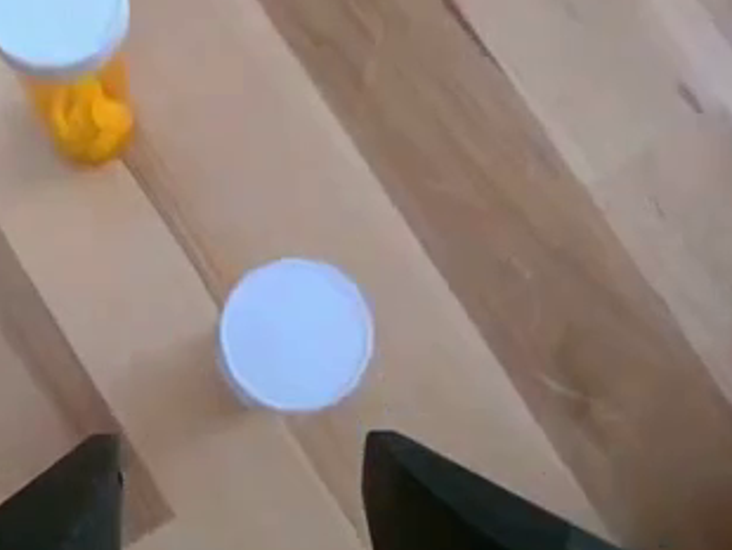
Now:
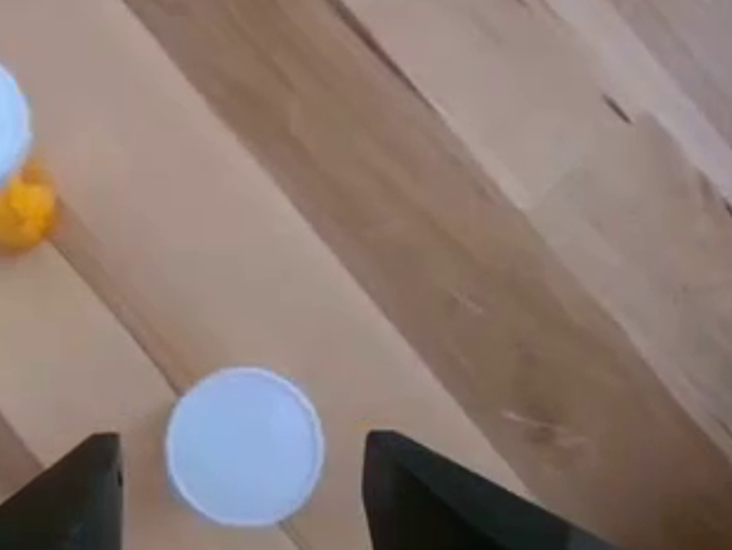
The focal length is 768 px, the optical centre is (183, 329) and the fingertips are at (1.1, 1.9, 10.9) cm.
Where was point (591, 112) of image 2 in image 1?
[664, 98]
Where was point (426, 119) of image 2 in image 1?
[498, 86]
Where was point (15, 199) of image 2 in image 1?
[95, 109]
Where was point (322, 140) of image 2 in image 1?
[394, 94]
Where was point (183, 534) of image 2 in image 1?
[211, 446]
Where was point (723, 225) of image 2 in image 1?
out of view
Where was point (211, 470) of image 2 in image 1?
[264, 349]
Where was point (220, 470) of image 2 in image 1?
[273, 349]
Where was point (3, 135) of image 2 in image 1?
[101, 18]
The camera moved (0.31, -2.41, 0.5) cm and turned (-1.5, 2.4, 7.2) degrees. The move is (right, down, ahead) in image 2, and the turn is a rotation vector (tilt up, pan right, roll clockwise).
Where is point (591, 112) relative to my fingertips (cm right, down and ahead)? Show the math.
In image 1: (664, 98)
Lens distortion: small
Corrected for the turn = (664, 98) rotated by (1.5, -2.4, -7.2) degrees = (591, 26)
Disparity in y = 26 - 112 = -86 px
Pixels from centre = 26 - 329 = -303 px
Depth = (focal length × move down - pixels from centre × move ahead) / disparity = (768 × (-2.41) - (-303) × 0.5) / (-86) = (-1850.88 - (-151.5)) / (-86) = -1699.38 / (-86) = 19.8 cm
Right of the camera = (x - centre x) × depth / focal length = (591 - 183) × 19.8 / 768 = 10.5 cm
Down from the camera = (y - centre y) × depth / focal length = (112 - 329) × 19.8 / 768 = -5.6 cm
Offset = (right, down, depth) - fingertips = (10.5, -5.6, 19.8) - (1.1, 1.9, 10.9) = (9.4, -7.5, 8.9) cm
Between the fingers? no
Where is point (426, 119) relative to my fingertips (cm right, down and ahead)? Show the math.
In image 1: (498, 86)
Lens distortion: small
Corrected for the turn = (498, 86) rotated by (1.5, -2.4, -7.2) degrees = (430, 32)
Disparity in y = 32 - 119 = -87 px
Pixels from centre = 32 - 329 = -297 px
Depth = (focal length × move down - pixels from centre × move ahead) / disparity = (768 × (-2.41) - (-297) × 0.5) / (-87) = (-1850.88 - (-148.5)) / (-87) = -1702.38 / (-87) = 19.6 cm
Right of the camera = (x - centre x) × depth / focal length = (426 - 183) × 19.6 / 768 = 6.2 cm
Down from the camera = (y - centre y) × depth / focal length = (119 - 329) × 19.6 / 768 = -5.4 cm
Offset = (right, down, depth) - fingertips = (6.2, -5.4, 19.6) - (1.1, 1.9, 10.9) = (5.1, -7.3, 8.7) cm
Between the fingers? no
